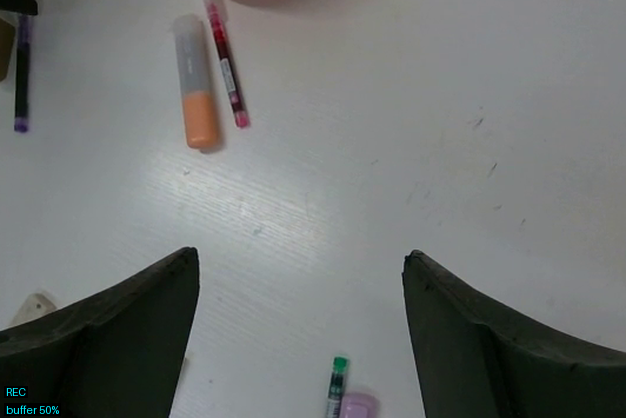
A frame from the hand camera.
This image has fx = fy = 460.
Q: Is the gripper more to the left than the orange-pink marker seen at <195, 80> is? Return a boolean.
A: False
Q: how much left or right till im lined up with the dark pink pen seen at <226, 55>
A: Left by 2.8 inches
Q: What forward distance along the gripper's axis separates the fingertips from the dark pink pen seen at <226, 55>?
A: Approximately 10.1 inches
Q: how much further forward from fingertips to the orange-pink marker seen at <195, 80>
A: Approximately 9.3 inches
